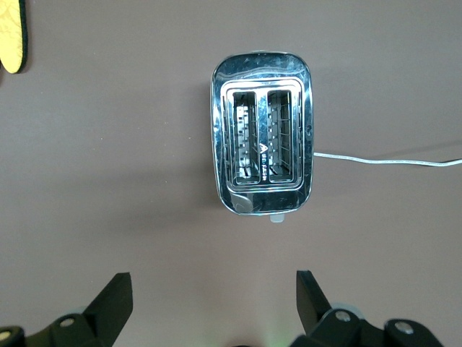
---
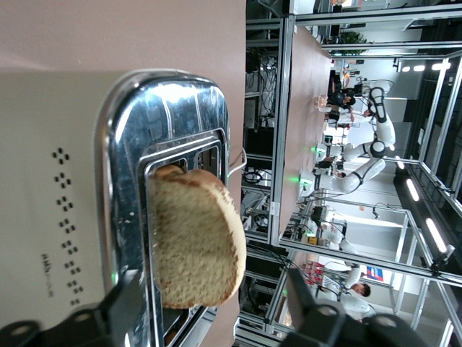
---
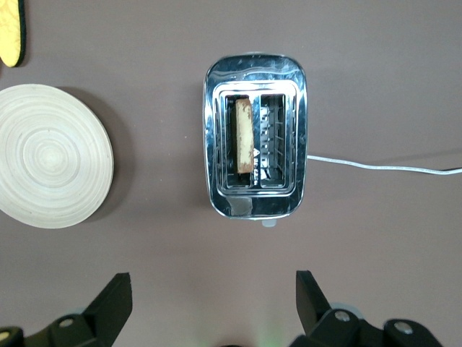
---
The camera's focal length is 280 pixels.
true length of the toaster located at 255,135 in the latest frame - 24.5cm
